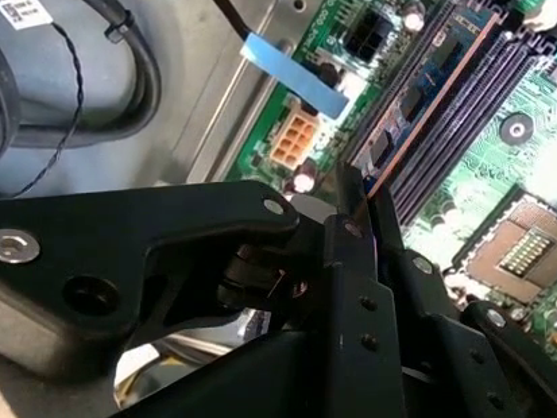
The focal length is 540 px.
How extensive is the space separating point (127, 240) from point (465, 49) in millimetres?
127

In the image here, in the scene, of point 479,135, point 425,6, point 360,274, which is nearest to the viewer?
point 360,274

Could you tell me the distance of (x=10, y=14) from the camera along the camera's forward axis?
0.18m

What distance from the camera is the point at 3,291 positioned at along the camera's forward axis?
0.07 m

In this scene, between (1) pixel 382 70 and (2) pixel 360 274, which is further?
(1) pixel 382 70

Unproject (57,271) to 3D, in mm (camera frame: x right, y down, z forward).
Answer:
(-28, 8, 71)

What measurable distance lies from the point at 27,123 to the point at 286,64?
0.10 metres

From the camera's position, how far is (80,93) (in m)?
0.18

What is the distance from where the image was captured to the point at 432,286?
0.12 metres

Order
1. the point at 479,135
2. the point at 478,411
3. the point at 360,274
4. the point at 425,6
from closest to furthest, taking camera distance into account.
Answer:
the point at 478,411
the point at 360,274
the point at 425,6
the point at 479,135

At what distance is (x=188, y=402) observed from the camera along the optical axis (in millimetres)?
67

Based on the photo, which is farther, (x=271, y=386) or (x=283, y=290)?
(x=283, y=290)

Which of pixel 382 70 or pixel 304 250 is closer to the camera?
pixel 304 250

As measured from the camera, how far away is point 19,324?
65 millimetres

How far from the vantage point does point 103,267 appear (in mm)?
75

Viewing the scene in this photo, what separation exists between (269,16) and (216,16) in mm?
18

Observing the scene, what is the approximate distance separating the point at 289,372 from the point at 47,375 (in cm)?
3.2

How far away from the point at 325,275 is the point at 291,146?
86 millimetres

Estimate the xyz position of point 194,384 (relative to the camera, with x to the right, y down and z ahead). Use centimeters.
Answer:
(-1.1, 2.3, 7.1)

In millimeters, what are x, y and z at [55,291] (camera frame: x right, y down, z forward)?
(-27, 10, 68)

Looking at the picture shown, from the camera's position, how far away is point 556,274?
0.21 m

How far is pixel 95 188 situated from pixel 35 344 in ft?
0.54

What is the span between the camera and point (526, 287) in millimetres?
212
